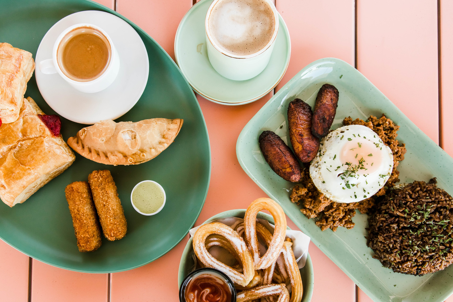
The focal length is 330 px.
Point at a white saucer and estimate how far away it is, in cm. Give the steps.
Location: (110, 95)
Endpoints: (56, 112), (136, 32)
Span in pixels = sqrt((136 - 56)**2 + (112 - 32)**2) = 113 px
Physical span ~ 12.4 cm
Depth = focal length * physical span / span in pixels = 330 * 12.4 / 113 = 36.2 cm
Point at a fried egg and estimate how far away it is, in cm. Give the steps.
Location: (351, 164)
Endpoints: (315, 185), (385, 144)
Span in pixels = sqrt((385 - 315)**2 + (185 - 144)**2) = 81 px
Physical span ~ 9.1 cm
Depth = focal length * physical span / span in pixels = 330 * 9.1 / 81 = 37.1 cm
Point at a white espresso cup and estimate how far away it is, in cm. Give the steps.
Location: (86, 85)
Endpoints: (40, 61), (116, 72)
Span in pixels = sqrt((116 - 40)**2 + (72 - 61)**2) = 77 px
Physical span ~ 7.9 cm
Depth = focal length * physical span / span in pixels = 330 * 7.9 / 77 = 33.9 cm
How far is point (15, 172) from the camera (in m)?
0.347
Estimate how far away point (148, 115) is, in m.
0.393
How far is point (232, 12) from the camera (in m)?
0.348
